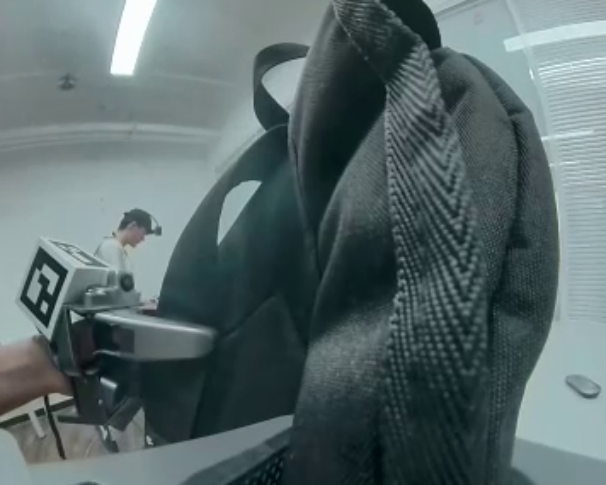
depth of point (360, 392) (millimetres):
55
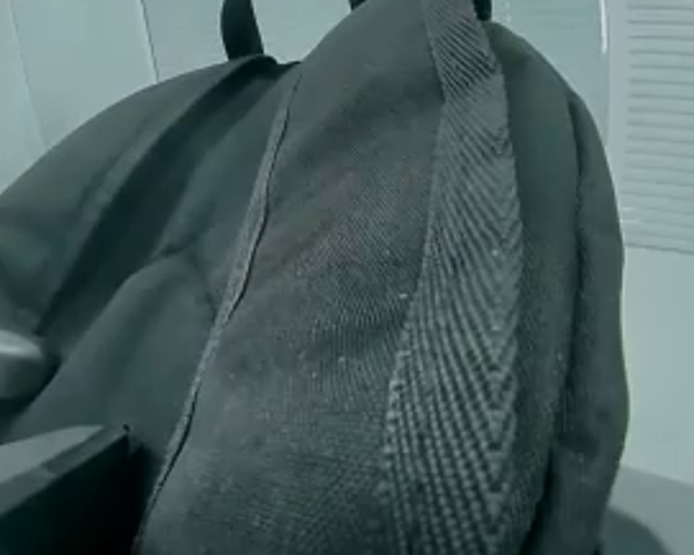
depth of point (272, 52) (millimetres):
759
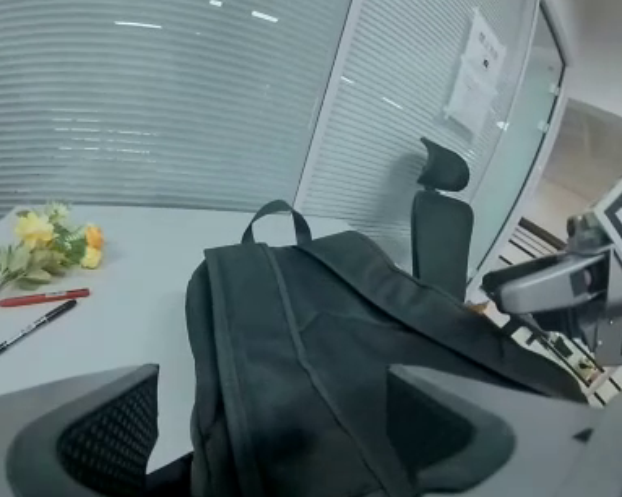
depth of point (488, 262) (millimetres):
1965
